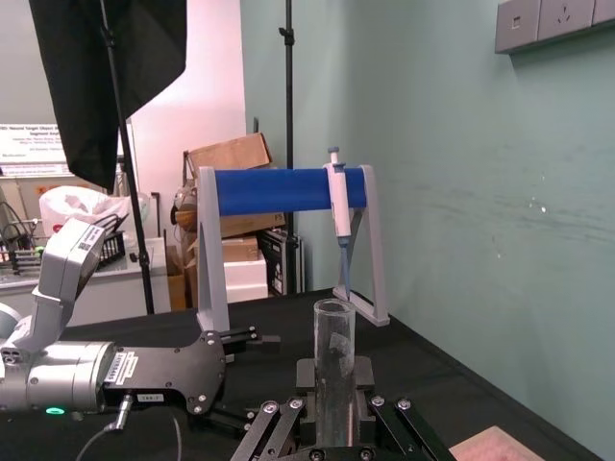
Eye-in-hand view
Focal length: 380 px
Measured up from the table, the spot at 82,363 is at 15 centimetres.
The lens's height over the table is 32 centimetres.
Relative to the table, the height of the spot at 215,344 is 13 centimetres.
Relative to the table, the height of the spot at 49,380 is 14 centimetres.
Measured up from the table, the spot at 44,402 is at 12 centimetres.
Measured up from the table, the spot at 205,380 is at 12 centimetres.
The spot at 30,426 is 0 centimetres above the table.
